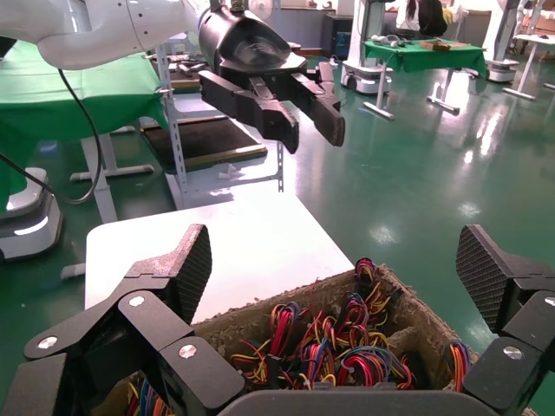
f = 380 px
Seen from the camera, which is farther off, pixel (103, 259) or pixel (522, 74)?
pixel (522, 74)

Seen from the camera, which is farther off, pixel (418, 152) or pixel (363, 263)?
pixel (418, 152)

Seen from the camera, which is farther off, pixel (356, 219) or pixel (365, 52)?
pixel (365, 52)

